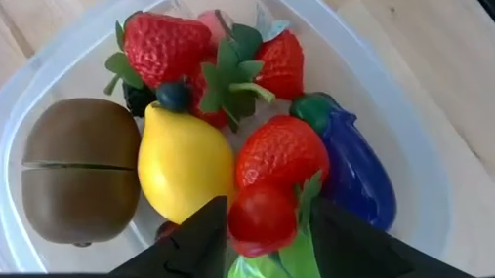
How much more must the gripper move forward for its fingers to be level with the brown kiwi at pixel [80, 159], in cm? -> 1.8 centimetres.
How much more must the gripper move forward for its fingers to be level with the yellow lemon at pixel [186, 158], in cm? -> 1.9 centimetres.
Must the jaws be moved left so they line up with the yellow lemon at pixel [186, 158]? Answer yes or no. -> Yes
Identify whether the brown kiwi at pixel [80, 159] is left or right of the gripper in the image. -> The brown kiwi at pixel [80, 159]? left.
